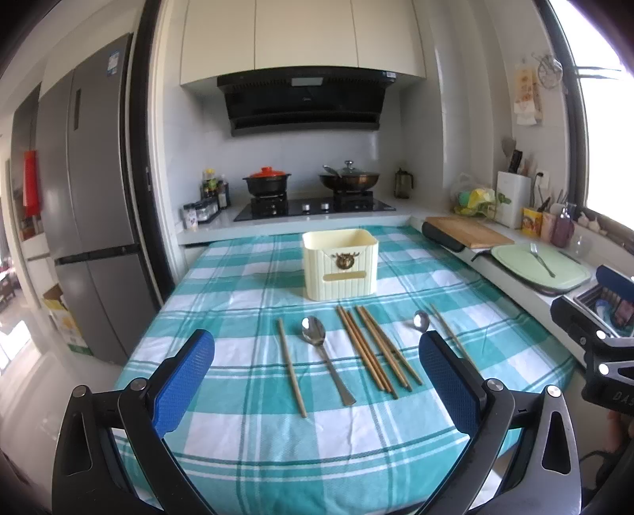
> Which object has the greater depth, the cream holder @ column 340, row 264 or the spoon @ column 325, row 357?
I'd go with the cream holder.
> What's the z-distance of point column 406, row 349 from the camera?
Maybe 38.9 cm.
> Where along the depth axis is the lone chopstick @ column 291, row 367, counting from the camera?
36.3 cm from the camera.
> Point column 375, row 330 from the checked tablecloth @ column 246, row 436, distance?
Somewhere around 29.2 cm.
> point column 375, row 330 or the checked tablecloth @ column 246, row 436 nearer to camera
Closer: the checked tablecloth @ column 246, row 436
